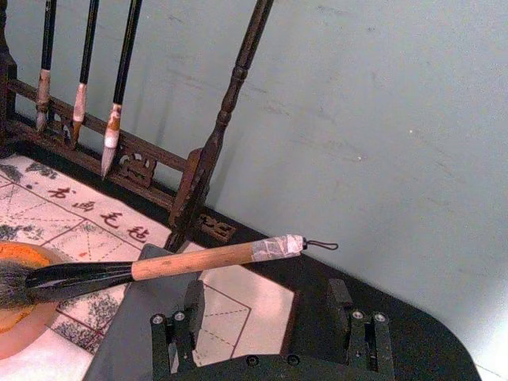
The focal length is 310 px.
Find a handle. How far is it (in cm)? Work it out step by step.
Pixel: (286, 246)
Opposite edges: (132, 270), (303, 244)
Apparent span = √((303 − 132)² + (270 − 244)²) = 173 px
Physical span ≈ 11.4 cm
Distance = focal length × physical span / apparent span = 310 × 11.4 / 173 = 20.4 cm
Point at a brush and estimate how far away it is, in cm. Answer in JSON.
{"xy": [112, 134], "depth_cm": 30.4}
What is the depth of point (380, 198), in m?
0.395
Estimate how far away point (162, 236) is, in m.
0.363
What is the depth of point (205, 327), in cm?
27.9
